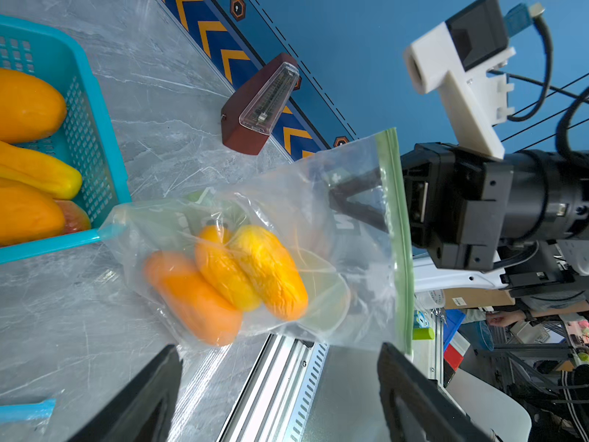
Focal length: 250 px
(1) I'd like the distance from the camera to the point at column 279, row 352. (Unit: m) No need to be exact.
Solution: 0.46 m
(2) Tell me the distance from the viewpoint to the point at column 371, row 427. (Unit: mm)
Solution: 554 mm
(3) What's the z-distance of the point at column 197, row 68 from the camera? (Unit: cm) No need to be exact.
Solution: 56 cm
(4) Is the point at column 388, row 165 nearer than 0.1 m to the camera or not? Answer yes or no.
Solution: No
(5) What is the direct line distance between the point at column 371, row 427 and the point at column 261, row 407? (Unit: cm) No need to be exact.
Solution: 29 cm
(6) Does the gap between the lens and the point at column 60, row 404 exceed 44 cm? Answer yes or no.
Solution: No
